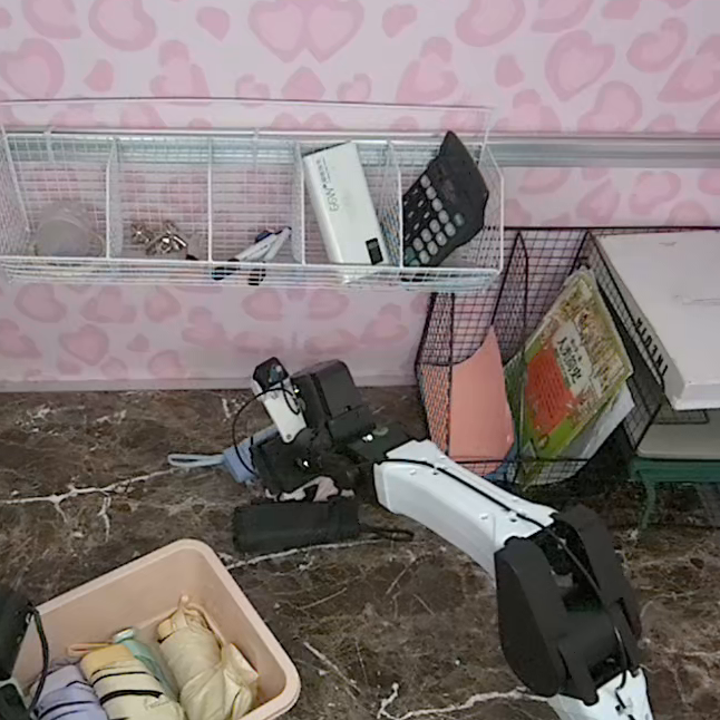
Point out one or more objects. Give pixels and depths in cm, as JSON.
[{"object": "white paper stack", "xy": [714, 320], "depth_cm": 95.9}, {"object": "pink folder", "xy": [483, 407], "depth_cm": 114.2}, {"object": "black calculator", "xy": [446, 203], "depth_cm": 93.1}, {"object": "small white box", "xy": [352, 227], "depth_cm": 94.1}, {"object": "green red book", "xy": [571, 372], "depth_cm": 104.1}]
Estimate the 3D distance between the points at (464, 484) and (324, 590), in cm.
33.3
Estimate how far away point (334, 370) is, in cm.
84.9
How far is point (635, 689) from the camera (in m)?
0.651
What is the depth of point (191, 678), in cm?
88.4
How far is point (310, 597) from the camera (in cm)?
100.0
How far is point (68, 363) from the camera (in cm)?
125.1
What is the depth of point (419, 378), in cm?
123.4
